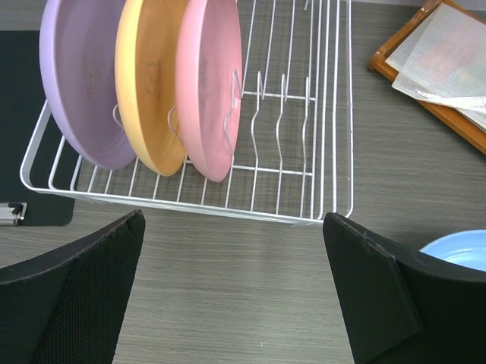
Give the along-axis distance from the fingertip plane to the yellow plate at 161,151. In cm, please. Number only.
13.5
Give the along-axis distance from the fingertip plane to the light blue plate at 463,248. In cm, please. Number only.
6.5
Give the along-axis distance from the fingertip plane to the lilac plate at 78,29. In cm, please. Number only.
20.8
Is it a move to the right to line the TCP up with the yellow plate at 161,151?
No.
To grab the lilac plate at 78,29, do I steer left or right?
left
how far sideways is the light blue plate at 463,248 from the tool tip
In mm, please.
right 240
